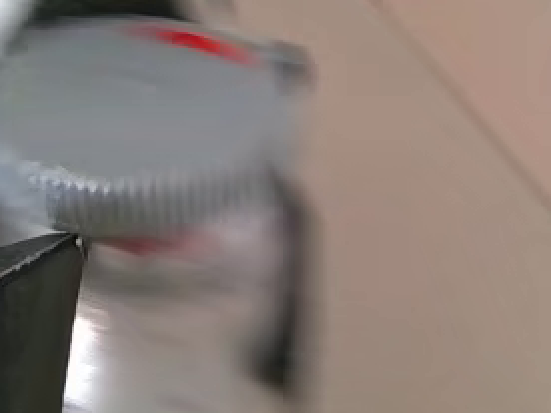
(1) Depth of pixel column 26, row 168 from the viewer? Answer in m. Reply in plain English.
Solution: In camera coordinates, pixel column 26, row 168 has a depth of 0.103 m.
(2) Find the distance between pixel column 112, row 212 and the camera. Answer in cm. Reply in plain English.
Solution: Looking through the camera, pixel column 112, row 212 is about 10.2 cm away.
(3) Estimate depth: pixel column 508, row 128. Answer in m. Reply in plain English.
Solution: Relative to the camera, pixel column 508, row 128 sits at a depth of 0.489 m.
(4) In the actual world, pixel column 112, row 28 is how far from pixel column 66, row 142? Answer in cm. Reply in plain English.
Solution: A string stretched from pixel column 112, row 28 to pixel column 66, row 142 would measure 4.6 cm.
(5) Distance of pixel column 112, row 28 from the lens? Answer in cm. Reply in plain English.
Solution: The z-distance from the camera to pixel column 112, row 28 is 14.7 cm.
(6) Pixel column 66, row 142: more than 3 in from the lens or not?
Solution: Yes
